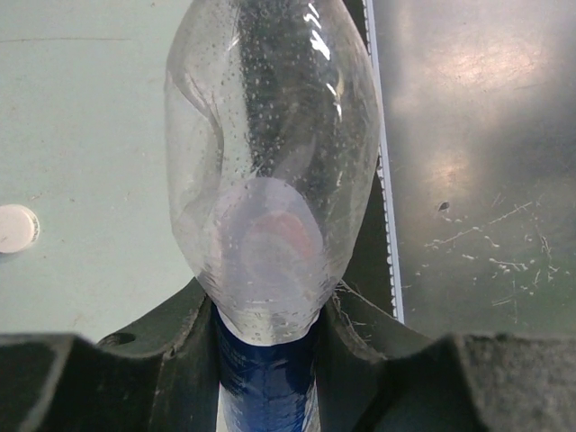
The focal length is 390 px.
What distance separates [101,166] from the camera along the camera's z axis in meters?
0.328

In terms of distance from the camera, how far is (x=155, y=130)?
1.107ft

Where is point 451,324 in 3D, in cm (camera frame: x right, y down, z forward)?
(17.2, 11.4, 41.1)

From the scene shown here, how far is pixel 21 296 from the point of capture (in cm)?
31.6

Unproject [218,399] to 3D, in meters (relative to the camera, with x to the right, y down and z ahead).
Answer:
(-0.021, 0.056, 0.117)

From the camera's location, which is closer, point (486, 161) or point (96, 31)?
point (96, 31)

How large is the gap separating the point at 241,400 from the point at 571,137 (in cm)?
49.2

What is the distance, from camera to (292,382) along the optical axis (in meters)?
0.100

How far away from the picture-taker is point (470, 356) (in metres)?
0.034

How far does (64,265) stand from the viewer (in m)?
0.324

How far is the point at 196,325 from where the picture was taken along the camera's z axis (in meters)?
0.086

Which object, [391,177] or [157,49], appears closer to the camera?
[157,49]

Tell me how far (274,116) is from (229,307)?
0.135 feet

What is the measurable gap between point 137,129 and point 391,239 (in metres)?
0.262

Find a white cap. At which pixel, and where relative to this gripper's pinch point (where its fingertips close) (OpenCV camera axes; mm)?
(9, 228), offset (-219, -8, 155)

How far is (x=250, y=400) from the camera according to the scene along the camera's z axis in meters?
0.104

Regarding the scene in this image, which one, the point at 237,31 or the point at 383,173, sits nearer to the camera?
the point at 237,31

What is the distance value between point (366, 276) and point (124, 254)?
229mm
